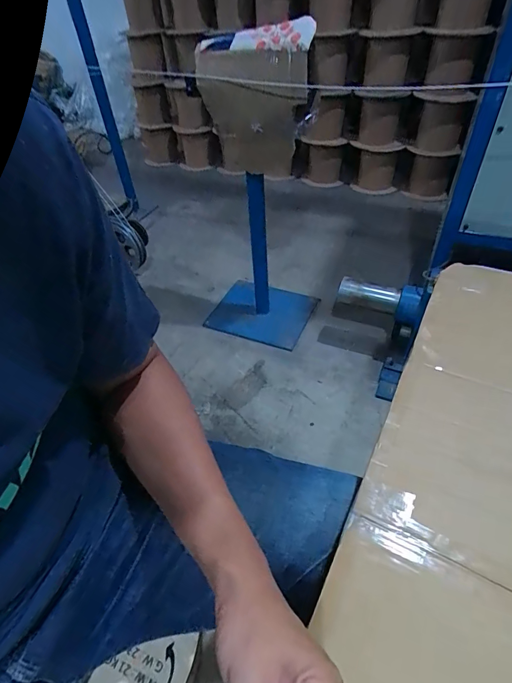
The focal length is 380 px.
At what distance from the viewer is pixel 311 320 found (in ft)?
5.85

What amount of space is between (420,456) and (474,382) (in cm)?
17.1

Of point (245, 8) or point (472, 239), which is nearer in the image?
point (472, 239)

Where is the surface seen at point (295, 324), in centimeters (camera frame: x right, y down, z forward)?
(18.2, -8.1, 178.2)

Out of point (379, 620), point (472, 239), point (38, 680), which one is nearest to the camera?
point (38, 680)

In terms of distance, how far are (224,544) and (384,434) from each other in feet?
0.96

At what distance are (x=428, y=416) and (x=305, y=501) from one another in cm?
21.8

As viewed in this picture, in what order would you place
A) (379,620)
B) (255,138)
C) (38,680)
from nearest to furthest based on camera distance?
(38,680) → (379,620) → (255,138)

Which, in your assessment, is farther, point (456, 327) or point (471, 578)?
point (456, 327)

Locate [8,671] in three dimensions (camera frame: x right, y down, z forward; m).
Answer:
(-0.201, 0.268, 0.310)

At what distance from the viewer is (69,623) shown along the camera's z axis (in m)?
0.34

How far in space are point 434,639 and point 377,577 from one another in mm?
70

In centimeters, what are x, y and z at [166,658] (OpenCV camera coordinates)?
(-10.1, 35.8, 43.2)

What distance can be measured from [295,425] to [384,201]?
1.87 meters

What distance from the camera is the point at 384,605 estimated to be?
0.40 metres

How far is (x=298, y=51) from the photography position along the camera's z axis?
1018 mm

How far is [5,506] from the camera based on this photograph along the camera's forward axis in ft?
0.94

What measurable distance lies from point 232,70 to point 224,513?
118.5 centimetres

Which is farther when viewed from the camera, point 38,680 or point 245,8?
point 245,8

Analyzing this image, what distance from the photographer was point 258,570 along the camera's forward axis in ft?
0.99

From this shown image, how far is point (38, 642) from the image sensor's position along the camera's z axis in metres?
0.32

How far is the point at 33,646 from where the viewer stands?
320 mm

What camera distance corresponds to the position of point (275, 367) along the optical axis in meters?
1.59
